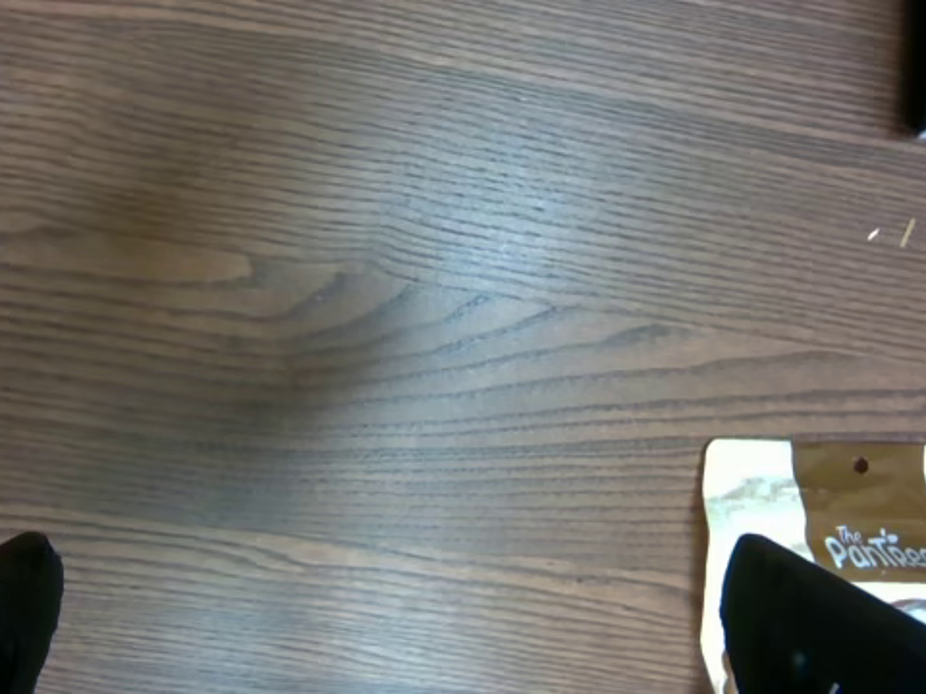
How far do the arm's fingertips sit from the packet? Reply in plain English.

My estimate: 32.8 cm.

